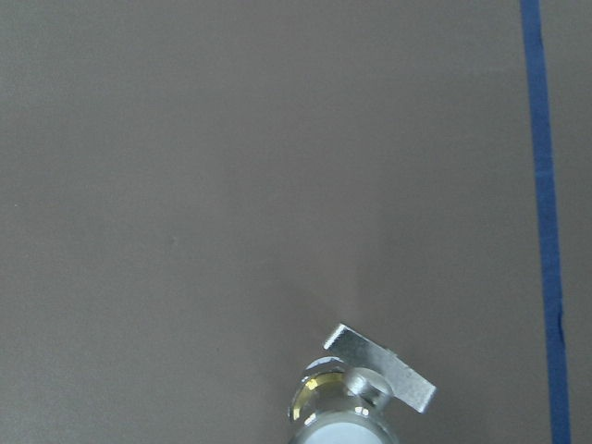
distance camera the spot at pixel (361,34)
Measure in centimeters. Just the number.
23.0

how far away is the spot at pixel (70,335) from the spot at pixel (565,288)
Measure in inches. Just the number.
10.6

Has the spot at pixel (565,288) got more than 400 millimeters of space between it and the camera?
No.

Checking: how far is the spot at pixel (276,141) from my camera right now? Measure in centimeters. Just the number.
23.2

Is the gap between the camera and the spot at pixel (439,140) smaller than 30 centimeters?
Yes.

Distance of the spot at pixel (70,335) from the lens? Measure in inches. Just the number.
9.3

